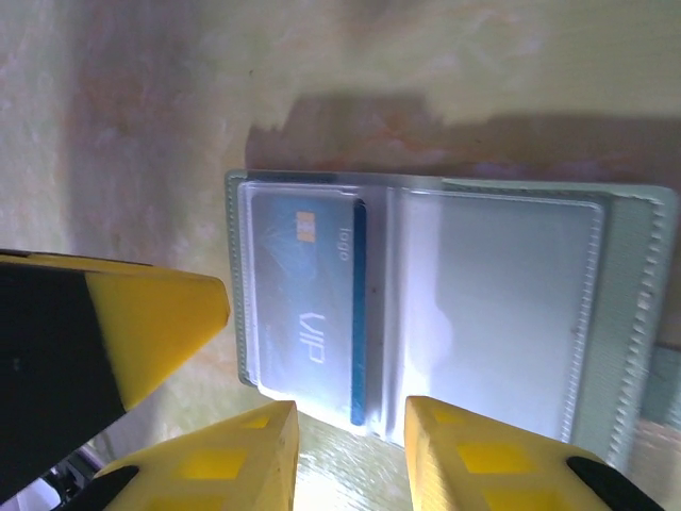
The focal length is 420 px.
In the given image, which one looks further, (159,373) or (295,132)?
(295,132)

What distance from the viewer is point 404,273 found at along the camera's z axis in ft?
0.453

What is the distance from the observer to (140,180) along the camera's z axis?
237 mm

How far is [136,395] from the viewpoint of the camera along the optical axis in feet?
0.339

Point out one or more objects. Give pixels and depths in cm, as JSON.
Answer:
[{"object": "card holder", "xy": [637, 320], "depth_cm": 10.4}]

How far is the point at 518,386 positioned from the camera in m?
0.123

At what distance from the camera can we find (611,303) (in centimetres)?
10.5

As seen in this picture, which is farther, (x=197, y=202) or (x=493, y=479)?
(x=197, y=202)

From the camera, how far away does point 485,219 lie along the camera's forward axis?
0.120 meters

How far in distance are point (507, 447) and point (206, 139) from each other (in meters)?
0.180

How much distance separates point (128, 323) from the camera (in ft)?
0.333

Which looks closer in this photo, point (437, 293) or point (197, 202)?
point (437, 293)

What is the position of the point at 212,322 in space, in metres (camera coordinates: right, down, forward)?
(-0.039, 0.020, 0.123)

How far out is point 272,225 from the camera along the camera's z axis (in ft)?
0.544

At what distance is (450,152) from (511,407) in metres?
0.081

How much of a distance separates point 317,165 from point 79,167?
20.8 cm

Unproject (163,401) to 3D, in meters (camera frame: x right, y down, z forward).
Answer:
(-0.121, 0.098, 0.275)

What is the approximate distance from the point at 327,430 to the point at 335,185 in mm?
112
